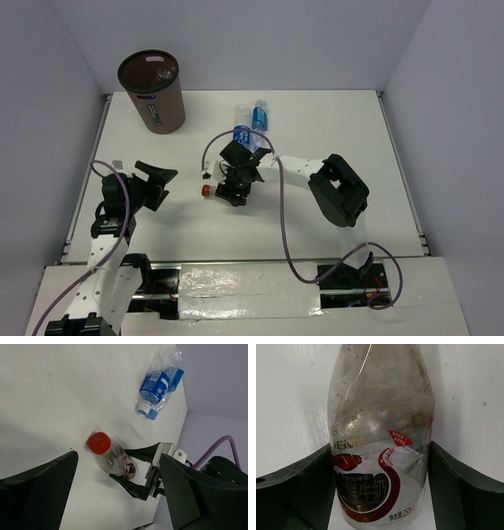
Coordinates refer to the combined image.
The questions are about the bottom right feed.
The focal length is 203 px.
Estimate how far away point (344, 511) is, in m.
0.118
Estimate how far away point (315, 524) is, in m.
0.099
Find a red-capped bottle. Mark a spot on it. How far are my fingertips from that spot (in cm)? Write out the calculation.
Where the fingertips would meet: at (383, 445), depth ≈ 14.9 cm
Red-capped bottle: at (379, 447), depth ≈ 10.7 cm
Ahead = object depth - fingertip depth = 10.7 - 14.9 = -4.2 cm
Right of the fingertips ≈ 0.0 cm
Down from the fingertips ≈ -0.5 cm
Distance = √(ahead² + right² + down²) = √((-4.2)² + 0.0² + (-0.5)²) = 4.2 cm
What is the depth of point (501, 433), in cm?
15.3
